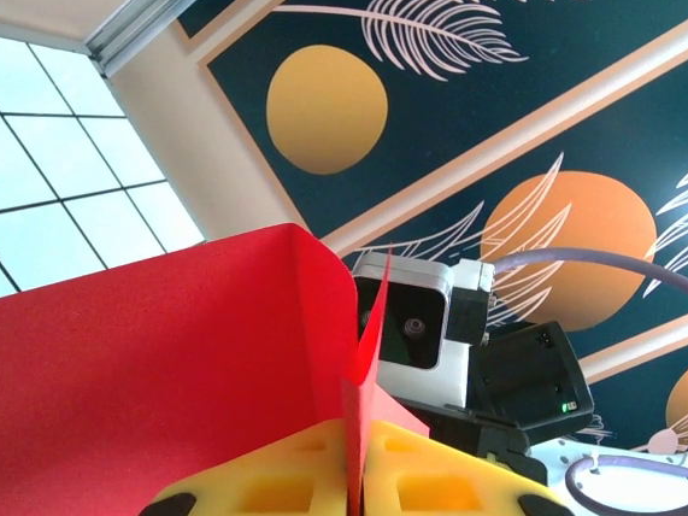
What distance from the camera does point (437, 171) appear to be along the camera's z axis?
68.0cm

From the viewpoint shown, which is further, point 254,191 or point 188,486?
point 254,191

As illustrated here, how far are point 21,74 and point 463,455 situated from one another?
634mm

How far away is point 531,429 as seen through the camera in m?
0.269

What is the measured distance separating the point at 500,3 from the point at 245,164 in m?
0.415

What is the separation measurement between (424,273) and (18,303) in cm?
14.3

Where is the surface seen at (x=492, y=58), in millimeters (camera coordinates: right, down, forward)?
(195, -262, 627)

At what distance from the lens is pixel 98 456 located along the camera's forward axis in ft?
0.499

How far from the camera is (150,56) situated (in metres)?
0.722

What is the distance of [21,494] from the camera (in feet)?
0.456

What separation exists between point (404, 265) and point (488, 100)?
51.4cm

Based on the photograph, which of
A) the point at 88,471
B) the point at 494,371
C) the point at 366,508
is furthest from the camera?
the point at 494,371

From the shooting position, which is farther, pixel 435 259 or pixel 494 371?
pixel 435 259

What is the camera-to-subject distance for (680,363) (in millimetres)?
672

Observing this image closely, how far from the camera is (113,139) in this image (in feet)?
2.015

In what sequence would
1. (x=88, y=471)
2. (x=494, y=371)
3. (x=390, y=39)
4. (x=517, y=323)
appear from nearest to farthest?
(x=88, y=471) < (x=494, y=371) < (x=390, y=39) < (x=517, y=323)

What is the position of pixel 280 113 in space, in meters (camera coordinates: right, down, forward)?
(-0.094, -0.212, 0.708)

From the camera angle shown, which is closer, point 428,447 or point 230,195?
point 428,447

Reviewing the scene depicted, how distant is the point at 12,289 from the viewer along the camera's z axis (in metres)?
0.398

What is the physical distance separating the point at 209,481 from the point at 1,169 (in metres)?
0.499

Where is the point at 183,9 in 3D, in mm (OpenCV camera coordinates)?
(-231, -359, 693)

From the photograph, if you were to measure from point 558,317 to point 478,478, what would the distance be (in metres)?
0.691

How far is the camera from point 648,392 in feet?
2.269
